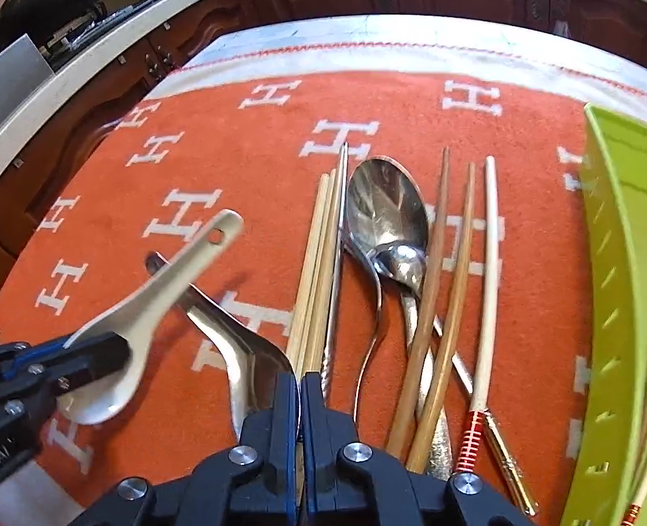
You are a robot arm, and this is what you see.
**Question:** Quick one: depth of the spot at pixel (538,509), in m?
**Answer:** about 0.092 m

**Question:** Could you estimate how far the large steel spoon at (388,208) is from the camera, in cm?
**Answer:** about 16.8 cm

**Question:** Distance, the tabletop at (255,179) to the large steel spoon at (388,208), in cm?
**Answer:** about 9.8 cm

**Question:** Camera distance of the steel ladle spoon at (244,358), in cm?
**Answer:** about 14.8 cm

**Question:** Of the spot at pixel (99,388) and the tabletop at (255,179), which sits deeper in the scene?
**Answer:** the tabletop at (255,179)

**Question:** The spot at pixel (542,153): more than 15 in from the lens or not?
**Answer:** no

